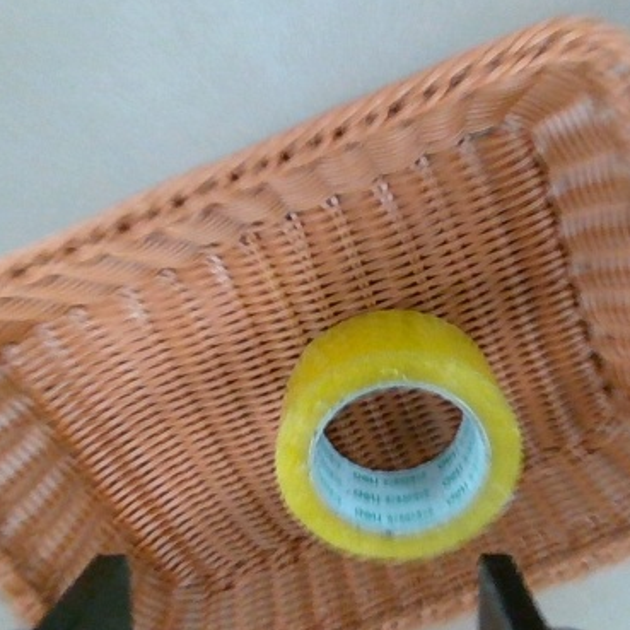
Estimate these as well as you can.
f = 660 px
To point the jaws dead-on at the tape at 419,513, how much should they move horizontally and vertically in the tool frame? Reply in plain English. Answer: The alignment correction needed for the tape at 419,513 in the tool frame is 4.5cm right and 4.3cm down.
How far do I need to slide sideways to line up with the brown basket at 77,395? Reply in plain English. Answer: Seen from the wrist camera, the brown basket at 77,395 is offset from the fingertips by 12.9cm left.
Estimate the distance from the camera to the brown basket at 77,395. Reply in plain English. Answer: The brown basket at 77,395 has a depth from the camera of 34.0cm.
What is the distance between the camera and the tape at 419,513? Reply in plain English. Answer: The tape at 419,513 sits 32.1cm from the camera.
